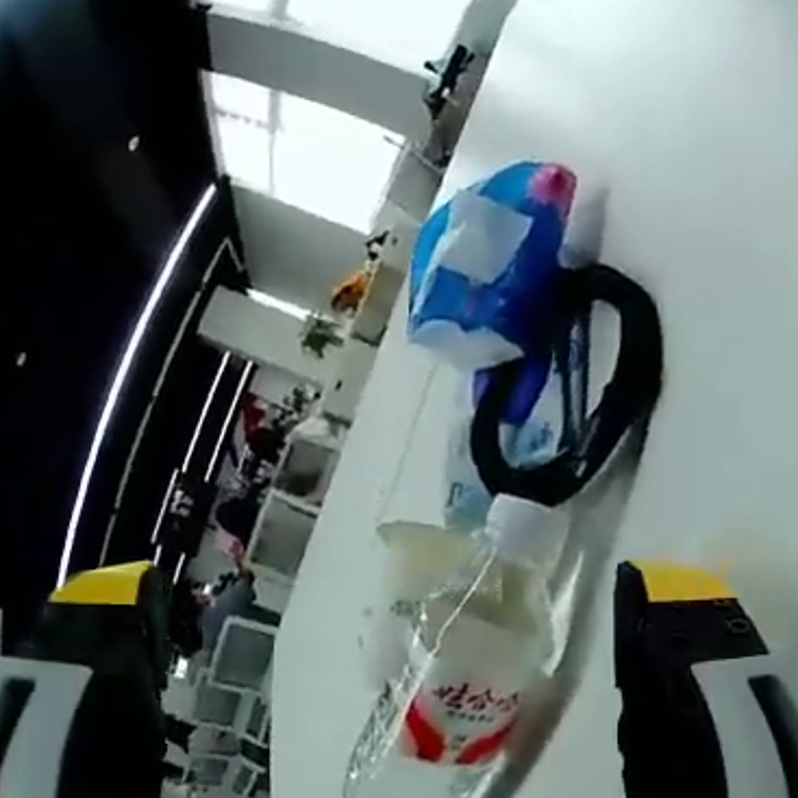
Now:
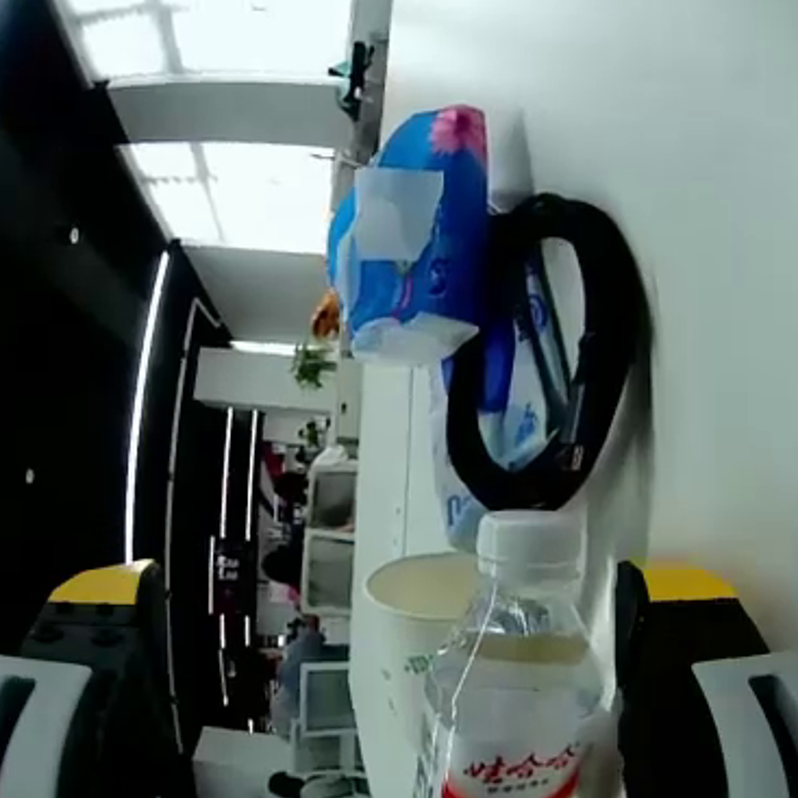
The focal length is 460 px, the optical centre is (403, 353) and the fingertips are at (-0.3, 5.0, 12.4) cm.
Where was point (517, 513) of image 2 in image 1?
[523, 501]
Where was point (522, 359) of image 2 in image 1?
[552, 387]
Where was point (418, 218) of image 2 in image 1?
[501, 250]
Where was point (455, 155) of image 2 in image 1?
[545, 207]
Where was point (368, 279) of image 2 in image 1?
[441, 284]
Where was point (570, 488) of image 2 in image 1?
[567, 493]
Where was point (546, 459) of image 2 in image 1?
[556, 466]
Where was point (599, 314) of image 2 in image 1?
[624, 370]
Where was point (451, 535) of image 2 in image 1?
[447, 514]
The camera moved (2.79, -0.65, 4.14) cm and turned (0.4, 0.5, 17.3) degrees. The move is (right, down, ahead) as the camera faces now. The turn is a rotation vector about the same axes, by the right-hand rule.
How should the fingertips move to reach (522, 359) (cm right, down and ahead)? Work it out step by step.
Match in image 1: (552, 387)
Lens distortion: too large to triangulate
Depth by eye ≈ 19.8 cm
Right of the camera ≈ 5.3 cm
Down from the camera ≈ 0.3 cm
From the fingertips = (right, down, depth) - fingertips = (5.3, 0.3, 19.8) - (-0.3, 5.0, 12.4) = (5.6, -4.7, 7.4) cm
If I closed now, would that point be between the fingertips? no
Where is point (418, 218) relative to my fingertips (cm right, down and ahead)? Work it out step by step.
Match in image 1: (501, 250)
Lens distortion: small
With the camera's turn undone = (501, 250) rotated by (-0.4, -0.5, -17.3) degrees = (462, 230)
Parallax in x = 462 - 418 = 44 px
Pixels from centre = 462 - 403 = 59 px
Depth = (focal length * move right - pixels from centre * move ahead) / parallax = (460 * 2.79 - 59 * 4.14) / 44 = (1283.4 - 244.26) / 44 = 1039.14 / 44 = 23.6 cm
Right of the camera ≈ 0.8 cm
Down from the camera ≈ -7.1 cm
From the fingertips = (right, down, depth) - fingertips = (0.8, -7.1, 23.6) - (-0.3, 5.0, 12.4) = (1.1, -12.1, 11.2) cm
If I closed now, would that point be between the fingertips? no
